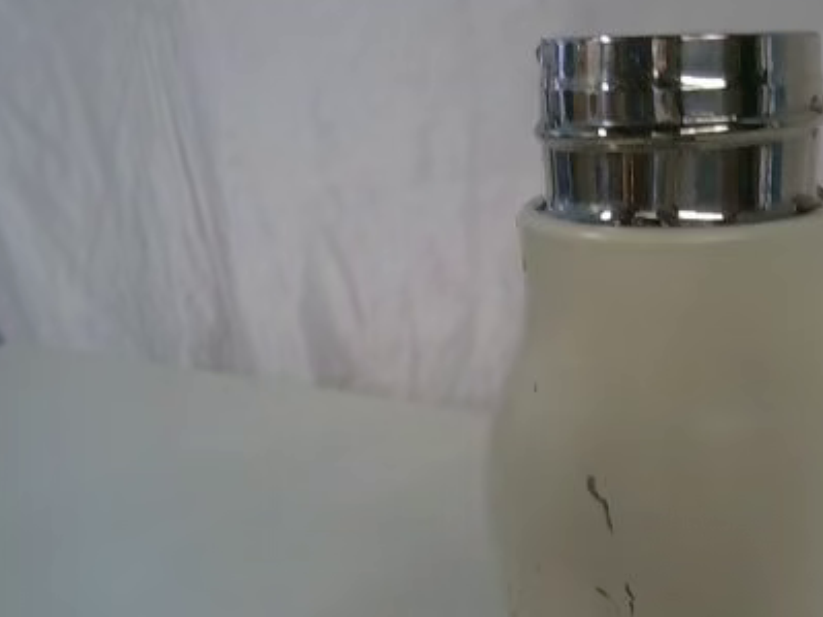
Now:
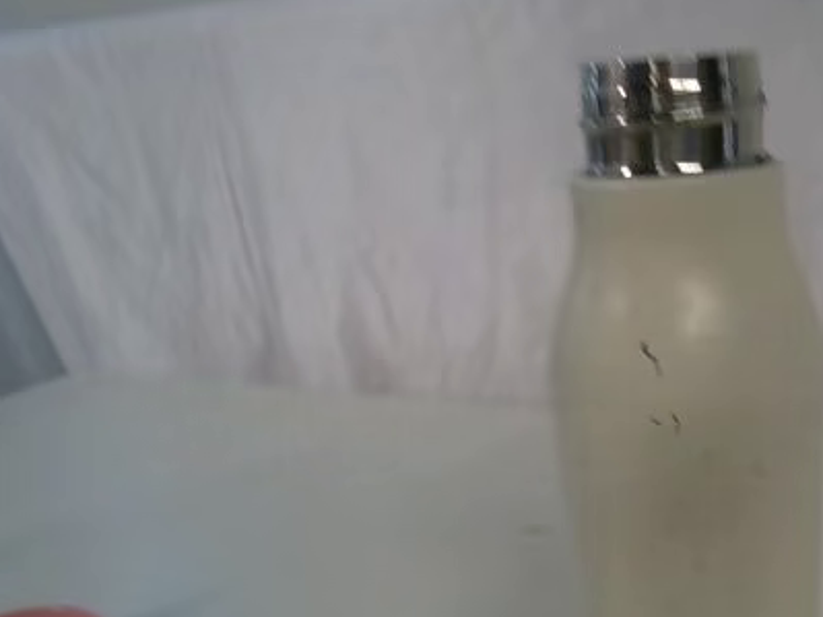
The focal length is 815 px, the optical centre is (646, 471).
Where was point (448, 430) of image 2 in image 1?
[413, 439]
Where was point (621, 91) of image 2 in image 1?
moved
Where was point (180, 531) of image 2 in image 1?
[88, 555]
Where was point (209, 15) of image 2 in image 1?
out of view
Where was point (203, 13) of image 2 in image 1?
out of view
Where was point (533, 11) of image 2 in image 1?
out of view
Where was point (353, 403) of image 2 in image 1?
[309, 399]
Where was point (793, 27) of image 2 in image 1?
out of view
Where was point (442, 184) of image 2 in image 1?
[417, 157]
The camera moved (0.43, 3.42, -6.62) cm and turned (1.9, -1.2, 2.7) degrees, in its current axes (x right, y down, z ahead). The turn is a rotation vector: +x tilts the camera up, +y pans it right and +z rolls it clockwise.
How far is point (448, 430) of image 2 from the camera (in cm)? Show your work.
Same point in image 1: (413, 439)
Lens distortion: small
Corrected for the turn = (413, 439) rotated by (-1.9, 1.2, -2.7) degrees = (431, 477)
Parallax in y = 477 - 430 = 47 px
Pixels from centre = 477 - 471 = 6 px
Depth = (focal length * move down - pixels from centre * move ahead) / parallax = (815 * 3.42 - 6 * (-6.62)) / 47 = (2787.3 - (-39.72)) / 47 = 2827.02 / 47 = 60.1 cm
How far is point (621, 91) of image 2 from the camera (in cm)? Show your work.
Same point in image 1: it moved, so can't triangulate
Depth by eye: about 16.2 cm
